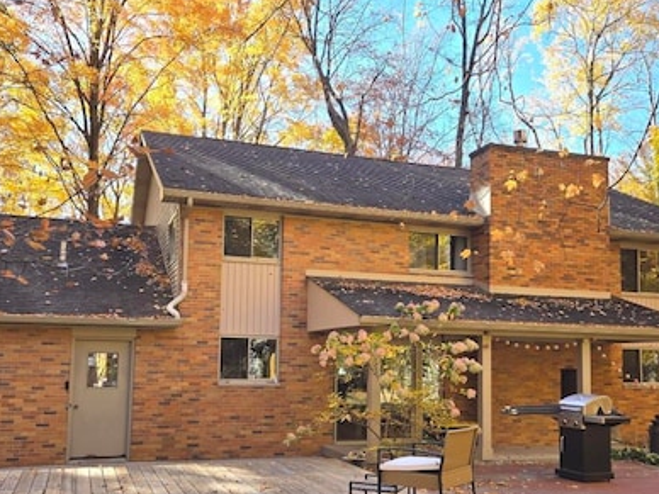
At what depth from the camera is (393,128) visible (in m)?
26.1

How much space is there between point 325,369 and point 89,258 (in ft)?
16.9

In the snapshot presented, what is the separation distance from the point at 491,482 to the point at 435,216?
19.0ft

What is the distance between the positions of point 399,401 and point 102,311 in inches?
204

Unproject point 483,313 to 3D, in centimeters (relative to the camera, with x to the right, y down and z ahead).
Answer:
(272, 118, 1252)

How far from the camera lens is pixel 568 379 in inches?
598

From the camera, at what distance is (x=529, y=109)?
4750 millimetres

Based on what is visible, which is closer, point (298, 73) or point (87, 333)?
point (87, 333)

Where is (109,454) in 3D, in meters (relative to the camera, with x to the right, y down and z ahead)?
(-3.78, 3.57, 12.19)

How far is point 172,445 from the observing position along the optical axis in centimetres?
1222

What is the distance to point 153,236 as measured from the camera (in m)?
16.0

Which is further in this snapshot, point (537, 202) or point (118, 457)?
point (537, 202)

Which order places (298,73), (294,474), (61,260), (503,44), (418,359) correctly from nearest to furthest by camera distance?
1. (503,44)
2. (294,474)
3. (418,359)
4. (61,260)
5. (298,73)

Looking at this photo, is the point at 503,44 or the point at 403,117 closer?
the point at 503,44

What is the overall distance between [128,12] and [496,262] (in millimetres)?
12514

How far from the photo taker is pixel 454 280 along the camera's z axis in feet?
47.9

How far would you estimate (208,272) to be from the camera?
13.0m

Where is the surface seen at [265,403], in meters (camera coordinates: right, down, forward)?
(-1.15, 2.84, 12.83)

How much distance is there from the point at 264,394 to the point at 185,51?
40.4ft

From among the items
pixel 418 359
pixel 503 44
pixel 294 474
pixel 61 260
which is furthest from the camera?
pixel 61 260

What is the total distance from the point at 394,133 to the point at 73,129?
1106cm

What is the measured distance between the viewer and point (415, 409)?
10988 millimetres

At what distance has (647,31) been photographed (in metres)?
13.4
